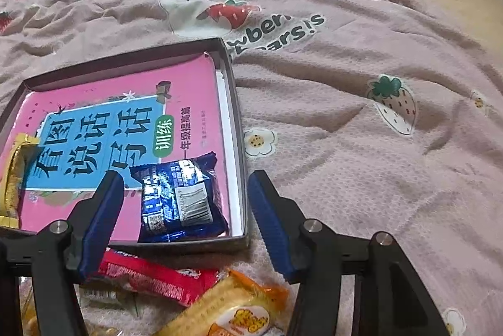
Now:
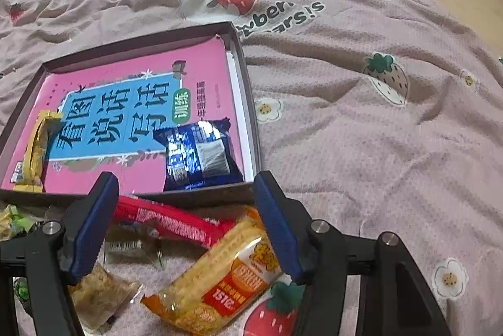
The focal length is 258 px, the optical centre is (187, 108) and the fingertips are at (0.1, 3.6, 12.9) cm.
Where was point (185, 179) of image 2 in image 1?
[162, 228]
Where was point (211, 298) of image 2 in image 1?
out of view
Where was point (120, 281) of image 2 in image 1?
[95, 327]
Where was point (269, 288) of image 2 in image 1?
out of view
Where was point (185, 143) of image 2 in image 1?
[162, 187]
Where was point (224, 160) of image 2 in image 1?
[206, 208]
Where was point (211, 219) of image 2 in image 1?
[190, 272]
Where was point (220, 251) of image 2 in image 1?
[198, 313]
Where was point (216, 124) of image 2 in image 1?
[199, 162]
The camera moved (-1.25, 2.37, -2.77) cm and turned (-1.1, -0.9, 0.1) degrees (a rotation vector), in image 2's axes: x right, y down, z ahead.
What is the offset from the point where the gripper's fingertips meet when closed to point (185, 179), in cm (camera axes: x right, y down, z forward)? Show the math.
Same point in image 1: (162, 228)
Lens distortion: too large to triangulate
Depth by eye ≈ 18.6 cm
Right of the camera = (x - centre x) × depth / focal length = (185 - 187) × 18.6 / 258 = -0.1 cm
Down from the camera = (y - centre y) × depth / focal length = (179 - 108) × 18.6 / 258 = 5.1 cm
From the fingertips = (right, down, depth) - fingertips = (-0.1, 5.1, 18.6) - (0.1, 3.6, 12.9) = (-0.2, 1.5, 5.7) cm
Would closing now pinch that exact spot? no
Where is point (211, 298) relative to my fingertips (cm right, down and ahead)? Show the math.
Same point in image 1: out of view, so can't triangulate
Depth by eye ≈ 12.1 cm
Right of the camera ≈ 1.4 cm
Down from the camera ≈ 11.1 cm
From the fingertips = (right, down, depth) - fingertips = (1.4, 11.1, 12.1) - (0.1, 3.6, 12.9) = (1.3, 7.5, -0.8) cm
Would closing now pinch that exact spot? no
